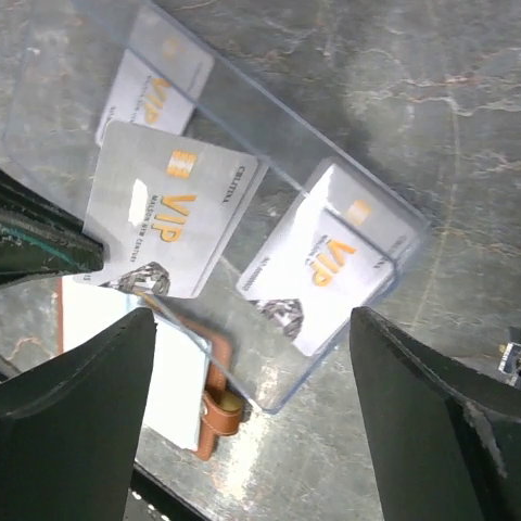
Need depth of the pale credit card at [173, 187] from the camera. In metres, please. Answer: ~0.173 m
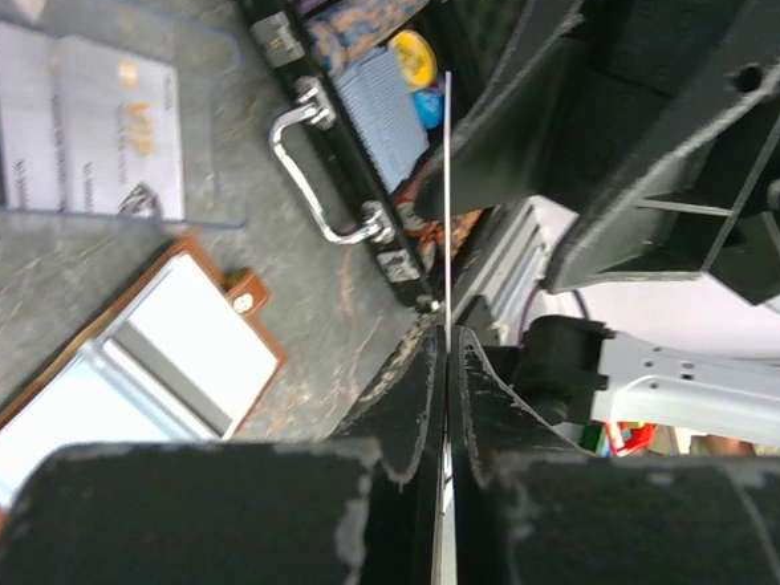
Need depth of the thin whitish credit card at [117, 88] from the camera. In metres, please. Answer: ~0.291 m
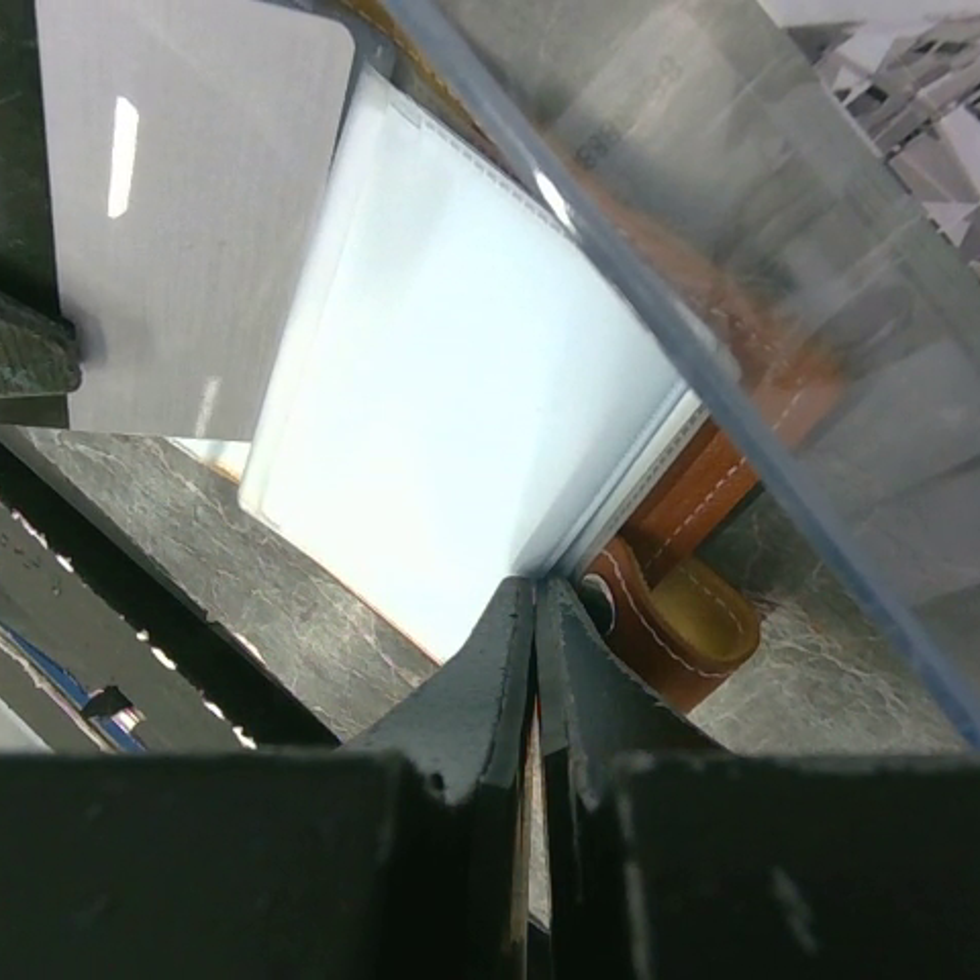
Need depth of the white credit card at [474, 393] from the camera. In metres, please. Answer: ~0.136 m
